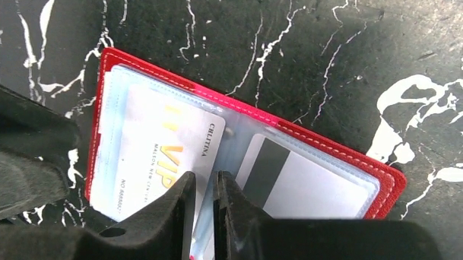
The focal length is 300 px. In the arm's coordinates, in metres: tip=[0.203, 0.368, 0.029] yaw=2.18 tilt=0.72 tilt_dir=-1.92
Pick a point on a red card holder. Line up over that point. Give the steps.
Red card holder: at (392, 181)
Where the gripper would land: (206, 174)
Gap right in the picture ≈ 0.083 m
Gap up in the picture ≈ 0.009 m, after correcting for the viewing angle (in raw pixels, the point is below the landing spot)
Picture right, in the arm's axes = (cos(yaw), sin(yaw)) = (cos(2.18), sin(2.18)) = (-0.572, 0.820)
Picture up, in the arm's axes = (-sin(yaw), cos(yaw)) = (-0.820, -0.572)
Move = gap right · picture right + gap up · picture up = 0.083 · (-0.572, 0.820) + 0.009 · (-0.820, -0.572) = (-0.055, 0.063) m
Target = tip + move = (0.203, 0.368) + (-0.055, 0.063) = (0.148, 0.431) m
Distance to move = √((-0.055)² + 0.063²) = 0.084 m
Lined up to begin with (within 0.02 m)? 0.084 ≥ 0.02, so no
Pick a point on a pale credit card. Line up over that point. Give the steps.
Pale credit card: at (171, 137)
Where the gripper would land: (206, 174)
Gap right in the picture ≈ -0.020 m
Gap up in the picture ≈ 0.017 m
Picture right, in the arm's axes = (cos(yaw), sin(yaw)) = (cos(2.18), sin(2.18)) = (-0.572, 0.820)
Picture up, in the arm's axes = (-sin(yaw), cos(yaw)) = (-0.820, -0.572)
Move = gap right · picture right + gap up · picture up = -0.020 · (-0.572, 0.820) + 0.017 · (-0.820, -0.572) = (-0.003, -0.026) m
Target = tip + move = (0.203, 0.368) + (-0.003, -0.026) = (0.200, 0.342) m
Distance to move = √((-0.003)² + (-0.026)²) = 0.026 m
Lined up to begin with (within 0.02 m)? 0.026 ≥ 0.02, so no
